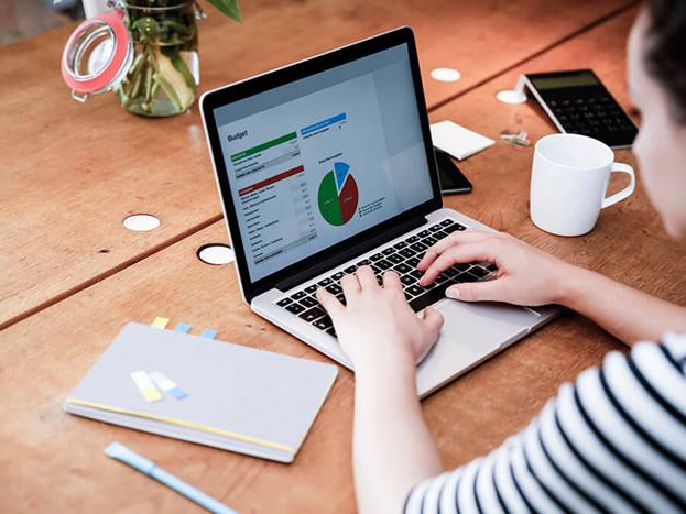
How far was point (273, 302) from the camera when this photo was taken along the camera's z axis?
1.08 m

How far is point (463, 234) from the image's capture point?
1152mm

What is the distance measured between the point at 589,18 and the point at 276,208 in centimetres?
132

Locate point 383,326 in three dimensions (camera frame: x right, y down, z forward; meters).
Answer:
(0.05, 0.08, 0.98)

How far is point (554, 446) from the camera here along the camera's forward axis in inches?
26.7

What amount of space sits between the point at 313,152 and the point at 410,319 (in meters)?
0.27

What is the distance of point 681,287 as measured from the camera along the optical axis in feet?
3.87

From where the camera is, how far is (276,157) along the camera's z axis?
1079mm

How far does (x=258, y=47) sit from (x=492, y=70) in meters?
0.50

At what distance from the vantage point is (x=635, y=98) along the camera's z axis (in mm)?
745

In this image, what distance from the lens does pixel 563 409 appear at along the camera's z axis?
0.68m

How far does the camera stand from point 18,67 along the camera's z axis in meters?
1.70

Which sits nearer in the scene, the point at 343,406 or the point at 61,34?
the point at 343,406

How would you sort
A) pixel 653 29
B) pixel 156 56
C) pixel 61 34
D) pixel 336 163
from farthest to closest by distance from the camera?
pixel 61 34
pixel 156 56
pixel 336 163
pixel 653 29

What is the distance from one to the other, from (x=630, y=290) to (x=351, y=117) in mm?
425

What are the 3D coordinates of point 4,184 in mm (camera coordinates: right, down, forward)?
(-527, -113, 1346)

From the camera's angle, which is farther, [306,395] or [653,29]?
[306,395]

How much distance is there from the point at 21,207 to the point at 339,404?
631 millimetres

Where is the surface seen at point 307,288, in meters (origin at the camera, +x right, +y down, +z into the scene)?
(-0.05, 0.04, 1.10)

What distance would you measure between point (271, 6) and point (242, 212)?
109cm

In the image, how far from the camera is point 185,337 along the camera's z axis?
1012mm

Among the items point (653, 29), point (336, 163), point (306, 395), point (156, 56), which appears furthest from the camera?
point (156, 56)

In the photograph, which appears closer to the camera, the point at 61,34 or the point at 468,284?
the point at 468,284
